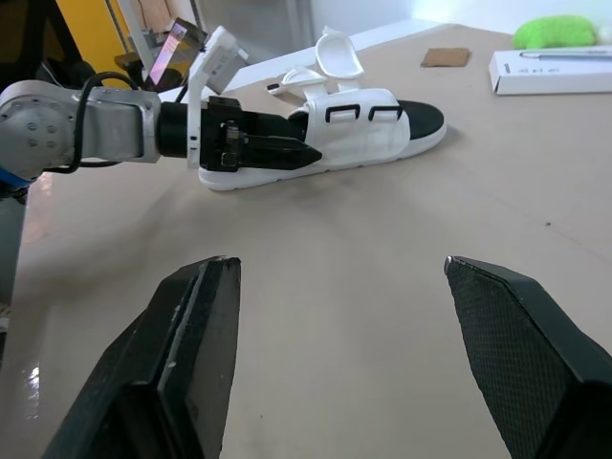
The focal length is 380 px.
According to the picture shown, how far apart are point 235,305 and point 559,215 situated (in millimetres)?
274

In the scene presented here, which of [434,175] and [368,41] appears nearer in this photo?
[434,175]

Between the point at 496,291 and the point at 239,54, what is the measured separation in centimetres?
29.3

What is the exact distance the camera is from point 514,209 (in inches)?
11.30

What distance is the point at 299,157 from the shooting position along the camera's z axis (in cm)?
33.8

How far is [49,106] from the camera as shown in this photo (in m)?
0.278

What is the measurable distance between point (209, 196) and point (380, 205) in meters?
0.159

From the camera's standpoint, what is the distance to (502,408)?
75 mm

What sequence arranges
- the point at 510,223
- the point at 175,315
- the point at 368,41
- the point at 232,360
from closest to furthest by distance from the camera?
the point at 175,315 → the point at 232,360 → the point at 510,223 → the point at 368,41

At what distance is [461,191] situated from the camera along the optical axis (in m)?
0.314

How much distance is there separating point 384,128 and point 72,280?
29.8cm

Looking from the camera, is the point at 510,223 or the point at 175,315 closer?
the point at 175,315

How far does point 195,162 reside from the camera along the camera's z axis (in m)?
0.316

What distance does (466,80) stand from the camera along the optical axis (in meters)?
0.505

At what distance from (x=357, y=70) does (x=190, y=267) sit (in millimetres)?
382

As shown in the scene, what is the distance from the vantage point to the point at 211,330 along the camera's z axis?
0.225 ft

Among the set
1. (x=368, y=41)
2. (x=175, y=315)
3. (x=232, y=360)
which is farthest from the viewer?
(x=368, y=41)

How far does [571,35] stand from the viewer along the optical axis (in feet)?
1.702

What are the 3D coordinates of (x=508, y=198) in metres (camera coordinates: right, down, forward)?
(0.163, -0.024, 0.299)

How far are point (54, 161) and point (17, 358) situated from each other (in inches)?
5.71

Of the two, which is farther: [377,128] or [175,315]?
[377,128]

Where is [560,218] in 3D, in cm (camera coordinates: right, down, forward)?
(18.7, -0.7, 27.2)

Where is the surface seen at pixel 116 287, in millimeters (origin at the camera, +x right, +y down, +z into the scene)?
(-140, 44, 281)
